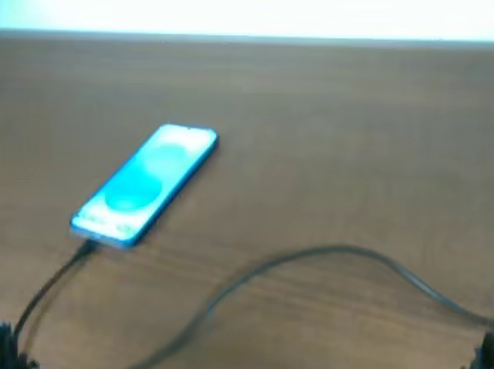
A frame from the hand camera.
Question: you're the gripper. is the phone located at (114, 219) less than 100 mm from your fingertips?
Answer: No.

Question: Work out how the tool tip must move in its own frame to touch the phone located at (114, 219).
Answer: Left by 122 mm, then down by 140 mm, then forward by 297 mm.

